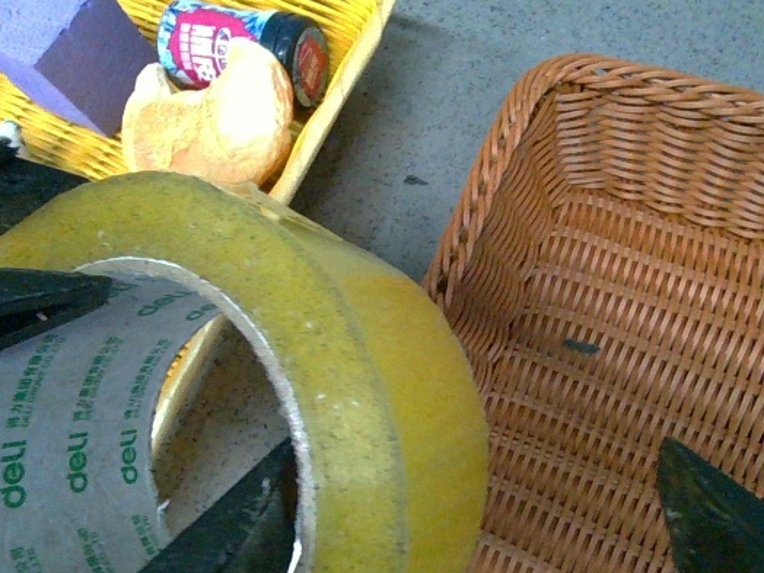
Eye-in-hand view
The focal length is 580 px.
Q: Gripper needs to face the brown basket at (652, 126). What's the shift across and up/down?
A: 9.8 cm to the right / 1.5 cm up
Q: From the tips of the fingers, how far forward along the approach axis is the brown basket at (652, 126)?
A: 19.9 cm
